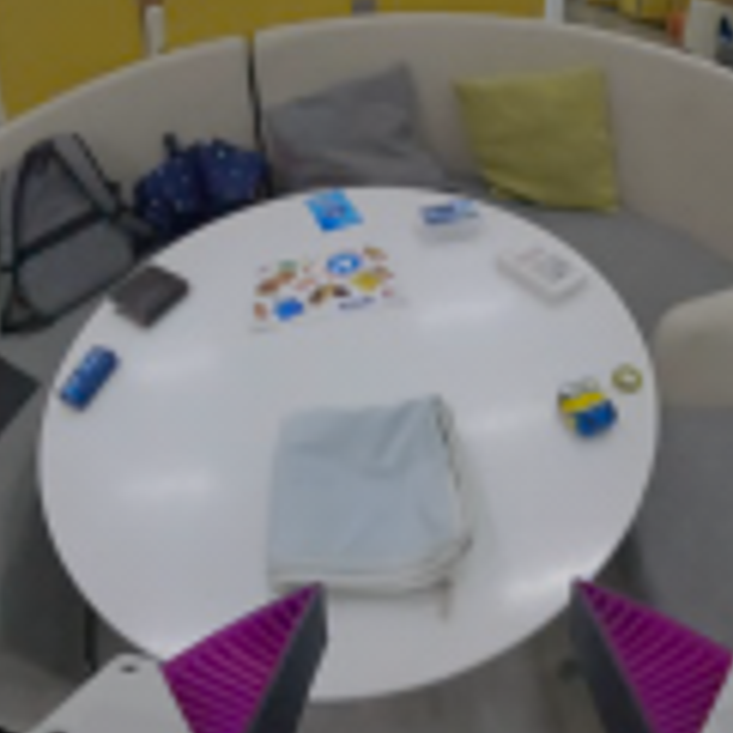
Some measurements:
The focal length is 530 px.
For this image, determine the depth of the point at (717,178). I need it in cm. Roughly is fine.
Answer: ~107cm.
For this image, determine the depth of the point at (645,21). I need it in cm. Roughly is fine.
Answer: ~548cm.
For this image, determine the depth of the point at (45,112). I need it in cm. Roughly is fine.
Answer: ~114cm.
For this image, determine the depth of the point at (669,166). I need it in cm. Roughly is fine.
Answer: ~117cm.
